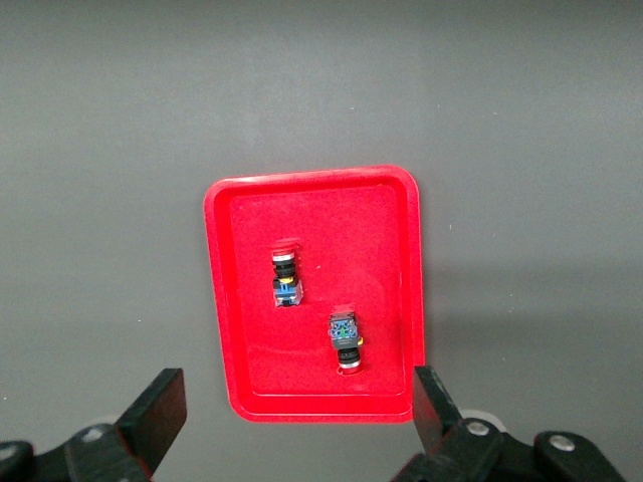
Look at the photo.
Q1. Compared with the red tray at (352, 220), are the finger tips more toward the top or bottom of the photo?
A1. bottom

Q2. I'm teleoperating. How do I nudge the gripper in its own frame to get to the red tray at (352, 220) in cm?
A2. right 4.5 cm; up 6.4 cm; forward 33.9 cm

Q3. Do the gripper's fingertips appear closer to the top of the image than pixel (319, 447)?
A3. yes

